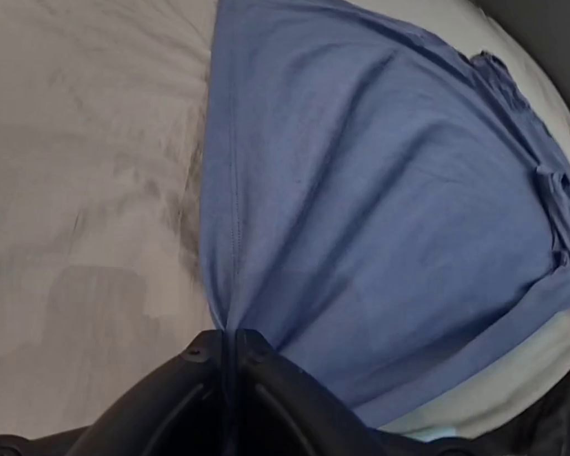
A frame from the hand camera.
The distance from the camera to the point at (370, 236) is 23.0 cm.
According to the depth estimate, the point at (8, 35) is 17.9 cm from the camera.
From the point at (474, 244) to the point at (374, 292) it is 13.5 cm.
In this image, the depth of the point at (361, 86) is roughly 30.1 cm.
